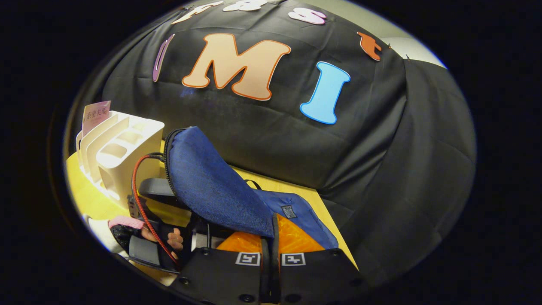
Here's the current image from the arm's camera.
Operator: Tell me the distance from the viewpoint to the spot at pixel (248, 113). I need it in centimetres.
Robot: 50.3
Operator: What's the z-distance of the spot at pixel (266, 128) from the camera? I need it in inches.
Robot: 20.9
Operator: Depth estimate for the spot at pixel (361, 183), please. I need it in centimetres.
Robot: 66.3
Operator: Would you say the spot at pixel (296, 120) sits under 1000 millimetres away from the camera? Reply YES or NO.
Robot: YES
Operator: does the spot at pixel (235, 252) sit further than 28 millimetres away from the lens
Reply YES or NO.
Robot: YES
